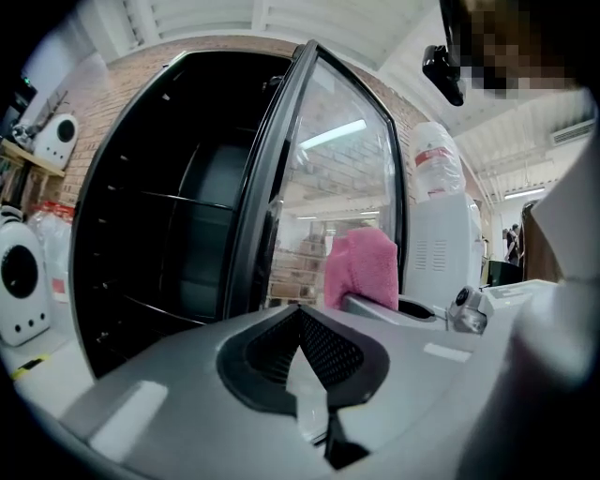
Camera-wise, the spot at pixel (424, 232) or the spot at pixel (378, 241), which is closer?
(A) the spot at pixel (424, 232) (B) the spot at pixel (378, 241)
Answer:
(B)
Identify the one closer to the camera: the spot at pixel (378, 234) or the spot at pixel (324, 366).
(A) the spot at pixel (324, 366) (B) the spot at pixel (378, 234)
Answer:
(A)
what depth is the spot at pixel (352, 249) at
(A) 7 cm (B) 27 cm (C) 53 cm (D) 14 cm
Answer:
(D)
